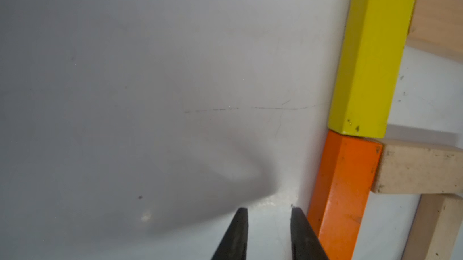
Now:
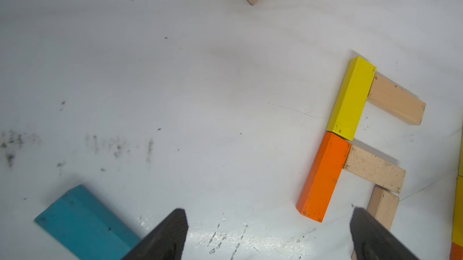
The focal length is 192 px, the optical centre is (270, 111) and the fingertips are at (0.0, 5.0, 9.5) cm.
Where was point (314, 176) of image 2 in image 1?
[318, 224]
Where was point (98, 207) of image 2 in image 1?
out of view
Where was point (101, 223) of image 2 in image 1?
out of view
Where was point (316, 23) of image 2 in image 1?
out of view
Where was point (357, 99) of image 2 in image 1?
[387, 49]
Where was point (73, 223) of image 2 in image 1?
out of view
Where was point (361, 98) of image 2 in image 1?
[395, 43]
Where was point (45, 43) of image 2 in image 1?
out of view
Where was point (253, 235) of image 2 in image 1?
out of view
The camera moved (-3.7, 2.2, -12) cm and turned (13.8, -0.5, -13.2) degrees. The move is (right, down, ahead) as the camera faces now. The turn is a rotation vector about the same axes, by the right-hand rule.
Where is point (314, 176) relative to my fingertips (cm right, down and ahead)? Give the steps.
In image 1: (318, 224)
Lens distortion: small
Without the rotation = (318, 224) rotated by (-13.8, 0.5, 13.2) degrees = (291, 309)
Disparity in y = 309 − 176 = 133 px
Pixels from centre = 309 − 111 = 198 px
Depth = (focal length × move down − pixels from centre × move ahead) ÷ disparity = (192 × 2.2 − 198 × (-12)) ÷ 133 = (422.4 − (-2376)) ÷ 133 = 2798.4 ÷ 133 = 21.0 cm
Right of the camera ≈ 4.9 cm
Down from the camera ≈ 6.6 cm
Offset = (right, down, depth) − fingertips = (4.9, 6.6, 21.0) − (0.0, 5.0, 9.5) = (4.9, 1.6, 11.5) cm
Between the fingers? no
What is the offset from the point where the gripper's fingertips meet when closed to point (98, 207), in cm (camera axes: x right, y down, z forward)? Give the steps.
In image 1: out of view, so can't triangulate
Estimated depth ≈ 16.1 cm
Right of the camera ≈ -14.4 cm
Down from the camera ≈ 7.6 cm
Offset = (right, down, depth) − fingertips = (-14.4, 7.6, 16.1) − (0.0, 5.0, 9.5) = (-14.4, 2.6, 6.6) cm
Between the fingers? no
